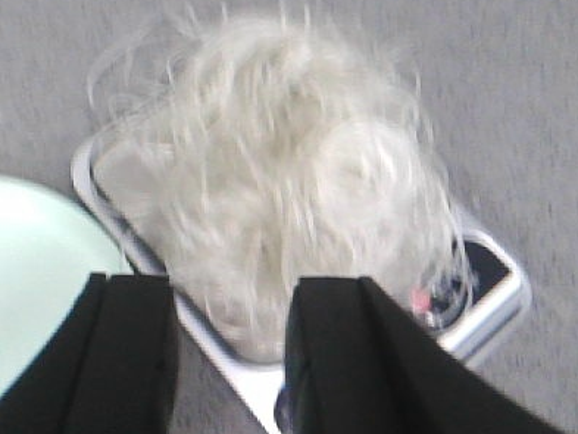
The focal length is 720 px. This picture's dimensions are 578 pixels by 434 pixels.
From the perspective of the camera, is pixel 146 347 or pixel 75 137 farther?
pixel 75 137

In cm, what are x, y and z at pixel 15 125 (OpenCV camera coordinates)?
(-14.5, -4.8, 37.0)

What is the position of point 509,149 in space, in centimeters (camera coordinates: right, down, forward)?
(12.4, -3.9, 41.6)

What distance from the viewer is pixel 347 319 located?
0.10m

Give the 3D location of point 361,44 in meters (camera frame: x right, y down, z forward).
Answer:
(0.043, -0.101, 0.423)

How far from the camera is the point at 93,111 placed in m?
0.38

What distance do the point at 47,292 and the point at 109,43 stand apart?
14.5 cm

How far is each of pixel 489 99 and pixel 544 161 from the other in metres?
0.05

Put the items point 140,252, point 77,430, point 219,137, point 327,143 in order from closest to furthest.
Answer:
point 77,430 → point 327,143 → point 219,137 → point 140,252

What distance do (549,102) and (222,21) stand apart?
7.71 inches

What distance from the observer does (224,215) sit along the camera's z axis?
1.014ft

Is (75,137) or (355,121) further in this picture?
(75,137)

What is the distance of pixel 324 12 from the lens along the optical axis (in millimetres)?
426

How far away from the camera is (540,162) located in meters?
0.42

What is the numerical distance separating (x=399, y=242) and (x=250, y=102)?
0.278 ft

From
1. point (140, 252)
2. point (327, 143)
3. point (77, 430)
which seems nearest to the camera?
point (77, 430)

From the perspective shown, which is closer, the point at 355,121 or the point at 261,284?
the point at 355,121

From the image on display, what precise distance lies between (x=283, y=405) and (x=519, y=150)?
199mm

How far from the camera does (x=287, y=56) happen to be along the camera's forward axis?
293 mm

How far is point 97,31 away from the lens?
399 millimetres

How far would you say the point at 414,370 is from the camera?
0.09 metres

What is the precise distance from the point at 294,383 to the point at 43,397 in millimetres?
34

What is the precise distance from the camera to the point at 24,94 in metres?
0.38
